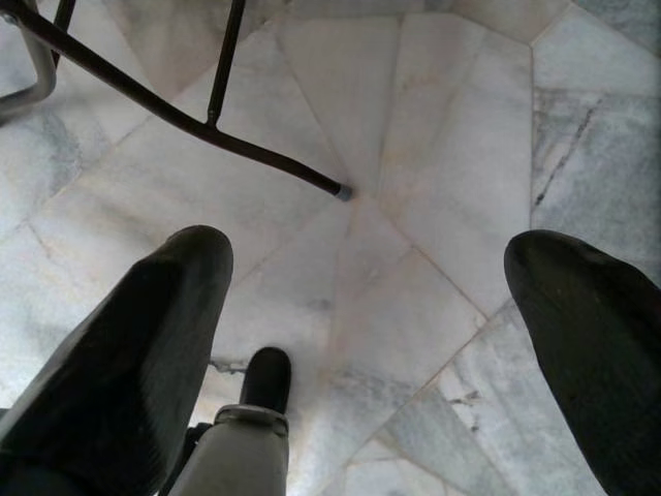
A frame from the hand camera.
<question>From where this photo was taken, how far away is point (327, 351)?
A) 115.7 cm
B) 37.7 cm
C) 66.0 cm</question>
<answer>C</answer>
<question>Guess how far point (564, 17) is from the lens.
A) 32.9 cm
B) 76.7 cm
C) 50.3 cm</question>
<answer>B</answer>
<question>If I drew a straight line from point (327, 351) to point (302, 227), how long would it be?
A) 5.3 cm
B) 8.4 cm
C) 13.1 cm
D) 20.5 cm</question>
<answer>D</answer>
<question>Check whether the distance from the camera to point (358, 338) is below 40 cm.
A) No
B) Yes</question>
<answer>A</answer>
